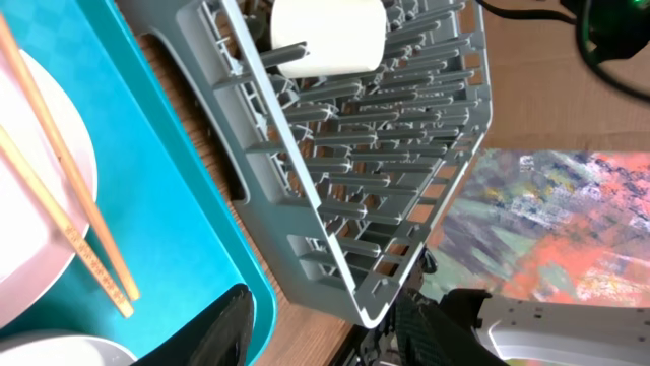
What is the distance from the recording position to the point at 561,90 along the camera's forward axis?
0.718m

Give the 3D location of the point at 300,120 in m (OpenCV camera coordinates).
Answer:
(-0.023, -0.055, 0.290)

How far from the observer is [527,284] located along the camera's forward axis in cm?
104.8

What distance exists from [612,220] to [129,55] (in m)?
1.042

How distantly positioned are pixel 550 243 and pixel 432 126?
2.030ft

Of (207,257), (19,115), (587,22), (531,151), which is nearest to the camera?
(19,115)

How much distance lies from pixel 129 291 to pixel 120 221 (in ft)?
0.174

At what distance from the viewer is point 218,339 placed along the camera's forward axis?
6.8 centimetres

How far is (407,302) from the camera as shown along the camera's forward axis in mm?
86

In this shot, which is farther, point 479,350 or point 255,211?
point 255,211

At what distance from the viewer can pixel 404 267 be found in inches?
15.16

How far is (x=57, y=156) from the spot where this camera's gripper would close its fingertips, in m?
0.185

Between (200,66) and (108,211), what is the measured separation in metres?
0.122

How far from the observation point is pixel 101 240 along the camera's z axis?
0.675ft

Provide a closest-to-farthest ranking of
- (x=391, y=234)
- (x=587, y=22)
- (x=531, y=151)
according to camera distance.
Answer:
(x=587, y=22), (x=391, y=234), (x=531, y=151)

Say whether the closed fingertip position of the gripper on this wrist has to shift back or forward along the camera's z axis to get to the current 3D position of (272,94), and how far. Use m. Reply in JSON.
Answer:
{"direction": "forward", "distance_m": 0.120}

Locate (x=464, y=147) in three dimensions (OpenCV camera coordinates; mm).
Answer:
(236, -61, 561)

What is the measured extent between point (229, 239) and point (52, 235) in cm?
13.2

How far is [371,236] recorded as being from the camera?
45.1 centimetres

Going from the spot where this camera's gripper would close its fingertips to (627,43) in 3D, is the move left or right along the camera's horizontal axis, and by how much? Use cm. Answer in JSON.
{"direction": "right", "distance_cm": 18.7}

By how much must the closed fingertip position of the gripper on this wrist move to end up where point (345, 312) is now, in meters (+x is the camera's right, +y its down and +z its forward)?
(0.021, 0.094, 0.232)

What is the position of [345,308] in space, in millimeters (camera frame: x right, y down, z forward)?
(20, 122, 323)

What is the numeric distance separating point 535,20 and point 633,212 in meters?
0.511

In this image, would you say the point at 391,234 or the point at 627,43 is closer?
the point at 627,43

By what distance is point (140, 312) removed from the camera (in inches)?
9.99

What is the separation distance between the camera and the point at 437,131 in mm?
523

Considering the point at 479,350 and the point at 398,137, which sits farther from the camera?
the point at 398,137
